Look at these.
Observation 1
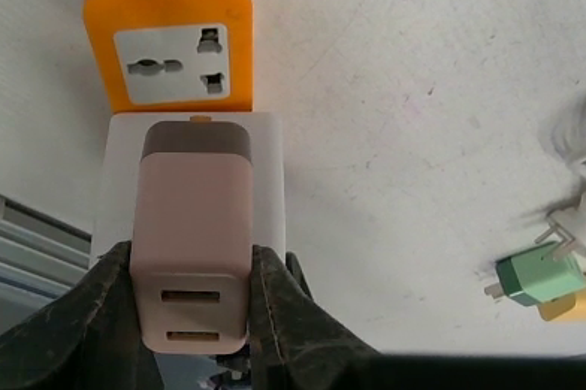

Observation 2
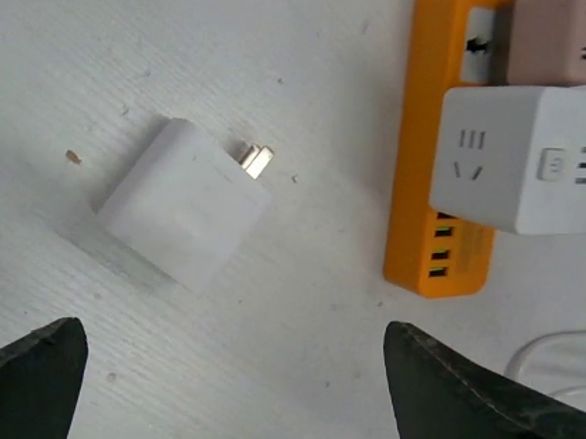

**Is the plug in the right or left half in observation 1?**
right

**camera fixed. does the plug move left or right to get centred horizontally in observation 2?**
right

